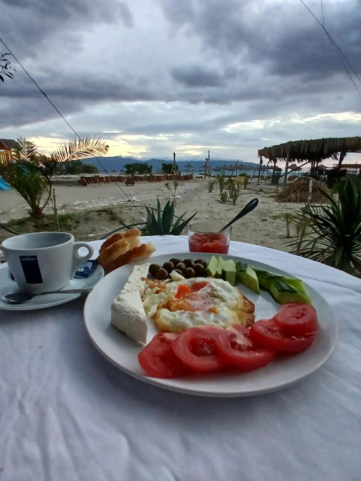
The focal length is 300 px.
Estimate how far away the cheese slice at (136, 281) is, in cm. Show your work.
Edge pixels: (147, 263), (141, 295)
True size: about 4.6 cm
Size in pixels = sqrt((147 - 141)^2 + (295 - 263)^2) = 33 px
Distance = focal length * true size / size in pixels = 300 * 4.6 / 33 = 41.8 cm
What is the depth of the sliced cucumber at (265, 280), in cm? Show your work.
Edge pixels: (253, 269), (279, 277)
True size: about 3.8 cm
Size in pixels = sqrt((279 - 253)^2 + (277 - 269)^2) = 27 px
Distance = focal length * true size / size in pixels = 300 * 3.8 / 27 = 42.2 cm
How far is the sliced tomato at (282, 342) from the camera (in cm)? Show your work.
Edge pixels: (250, 328), (308, 347)
True size: about 5.7 cm
Size in pixels = sqrt((308 - 250)^2 + (347 - 328)^2) = 61 px
Distance = focal length * true size / size in pixels = 300 * 5.7 / 61 = 28.0 cm
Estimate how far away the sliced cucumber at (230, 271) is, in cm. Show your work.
Edge pixels: (230, 259), (232, 285)
True size: about 3.8 cm
Size in pixels = sqrt((232 - 230)^2 + (285 - 259)^2) = 26 px
Distance = focal length * true size / size in pixels = 300 * 3.8 / 26 = 43.8 cm
